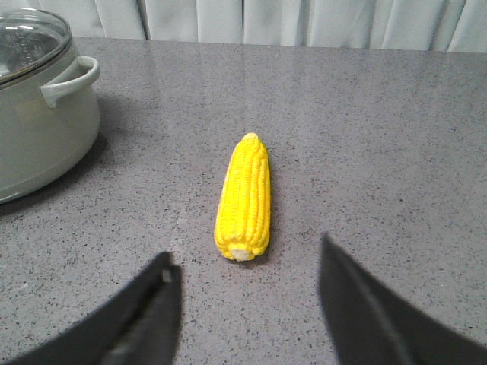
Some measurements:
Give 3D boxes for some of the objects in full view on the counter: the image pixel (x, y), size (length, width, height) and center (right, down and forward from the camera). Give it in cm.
1. yellow corn cob: [242, 226]; [16.6, 4.8, 4.6]; [0.3, 1.1, 39.3] cm

